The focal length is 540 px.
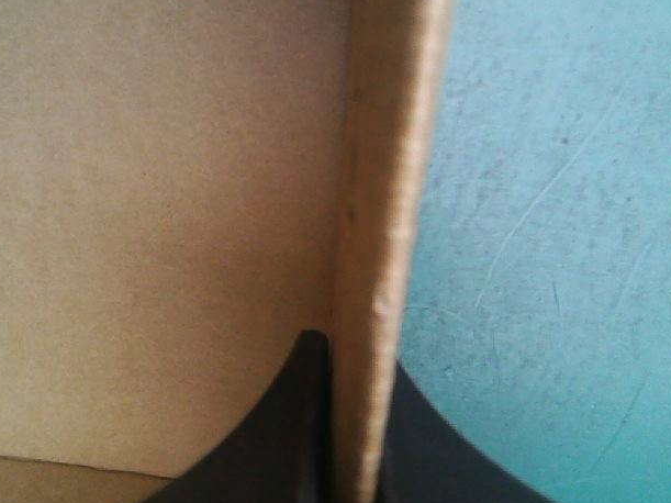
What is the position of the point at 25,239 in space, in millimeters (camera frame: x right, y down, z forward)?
(-95, -4, 168)

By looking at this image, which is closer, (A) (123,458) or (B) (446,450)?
(B) (446,450)

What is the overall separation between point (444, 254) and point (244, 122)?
3.30 inches

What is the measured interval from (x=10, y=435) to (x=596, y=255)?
210mm

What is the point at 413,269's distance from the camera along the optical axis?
7.67 inches

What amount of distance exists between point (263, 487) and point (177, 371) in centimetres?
12.1

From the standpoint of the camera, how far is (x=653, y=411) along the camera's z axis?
20.6 centimetres

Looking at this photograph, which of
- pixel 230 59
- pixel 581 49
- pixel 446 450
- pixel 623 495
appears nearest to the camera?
pixel 446 450

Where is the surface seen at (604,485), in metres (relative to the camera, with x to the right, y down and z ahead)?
(0.102, 0.088, 0.212)

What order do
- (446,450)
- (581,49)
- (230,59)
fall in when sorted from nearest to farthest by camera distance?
(446,450) → (230,59) → (581,49)

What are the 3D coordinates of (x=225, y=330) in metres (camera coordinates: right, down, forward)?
(-0.035, 0.025, 0.175)

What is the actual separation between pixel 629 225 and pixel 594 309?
0.032m

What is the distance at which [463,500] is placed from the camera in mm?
63

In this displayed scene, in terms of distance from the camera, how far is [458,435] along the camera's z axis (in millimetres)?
79

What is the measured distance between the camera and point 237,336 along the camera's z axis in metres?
0.175

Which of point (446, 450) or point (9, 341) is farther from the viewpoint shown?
point (9, 341)

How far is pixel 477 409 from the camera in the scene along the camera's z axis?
204 millimetres

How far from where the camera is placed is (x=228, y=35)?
0.509 ft

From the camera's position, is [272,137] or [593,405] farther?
[593,405]

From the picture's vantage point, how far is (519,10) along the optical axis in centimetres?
18.0

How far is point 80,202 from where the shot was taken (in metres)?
0.165

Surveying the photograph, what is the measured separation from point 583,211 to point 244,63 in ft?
0.415

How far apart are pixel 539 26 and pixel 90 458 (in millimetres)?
209
